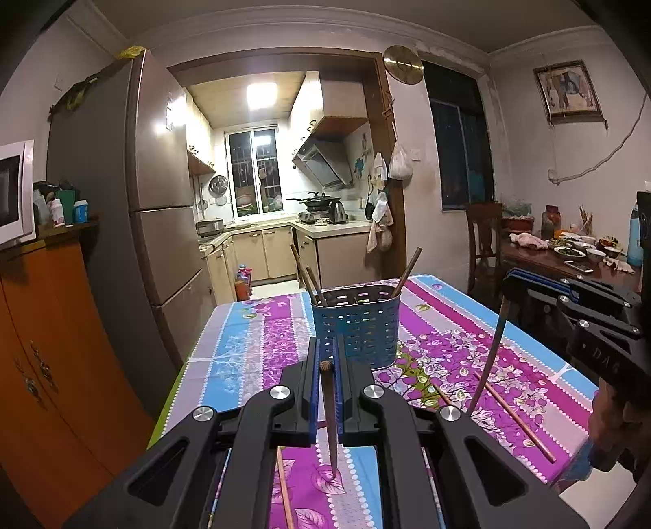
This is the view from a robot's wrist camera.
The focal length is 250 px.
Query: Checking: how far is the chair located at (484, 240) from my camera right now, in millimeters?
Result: 1814 mm
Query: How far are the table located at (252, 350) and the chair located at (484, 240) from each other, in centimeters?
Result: 205.1 cm
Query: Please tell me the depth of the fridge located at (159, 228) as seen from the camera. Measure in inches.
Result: 31.9 in
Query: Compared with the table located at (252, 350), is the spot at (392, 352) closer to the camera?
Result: yes
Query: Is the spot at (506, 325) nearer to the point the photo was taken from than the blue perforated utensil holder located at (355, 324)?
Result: no
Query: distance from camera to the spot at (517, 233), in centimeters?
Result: 159.1 cm
